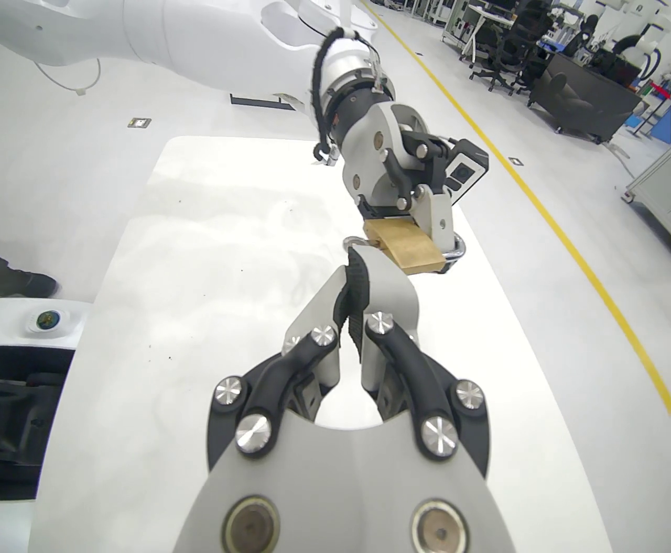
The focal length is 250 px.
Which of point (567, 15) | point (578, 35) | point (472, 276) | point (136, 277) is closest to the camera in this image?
point (136, 277)

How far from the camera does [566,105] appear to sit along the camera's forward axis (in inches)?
113.07

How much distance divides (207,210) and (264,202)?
97 mm

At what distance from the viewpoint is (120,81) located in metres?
2.169

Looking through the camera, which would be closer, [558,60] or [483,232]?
[483,232]

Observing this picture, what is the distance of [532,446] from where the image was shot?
0.280m

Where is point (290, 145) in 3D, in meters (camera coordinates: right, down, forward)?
(-0.110, -0.265, 0.566)

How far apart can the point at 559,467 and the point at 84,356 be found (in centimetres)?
57.9

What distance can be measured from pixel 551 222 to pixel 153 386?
2.425 metres

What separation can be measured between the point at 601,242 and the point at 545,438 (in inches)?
90.53

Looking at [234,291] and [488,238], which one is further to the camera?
[488,238]

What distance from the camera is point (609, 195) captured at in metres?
2.265

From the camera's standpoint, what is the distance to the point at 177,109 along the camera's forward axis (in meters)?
1.954

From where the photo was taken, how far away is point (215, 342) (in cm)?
30.2

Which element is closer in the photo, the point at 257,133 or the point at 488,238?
the point at 488,238

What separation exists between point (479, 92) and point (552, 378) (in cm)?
379.4

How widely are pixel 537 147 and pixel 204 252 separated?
3422mm

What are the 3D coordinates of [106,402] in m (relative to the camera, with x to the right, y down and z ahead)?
(-0.255, 0.153, 0.248)

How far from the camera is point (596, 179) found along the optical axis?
2.399m

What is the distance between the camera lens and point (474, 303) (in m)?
0.390

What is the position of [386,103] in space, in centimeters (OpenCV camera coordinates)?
(3.3, -11.0, 17.2)

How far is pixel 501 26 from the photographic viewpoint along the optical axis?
3.626 m

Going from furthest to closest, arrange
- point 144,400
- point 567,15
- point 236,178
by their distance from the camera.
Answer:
1. point 567,15
2. point 236,178
3. point 144,400
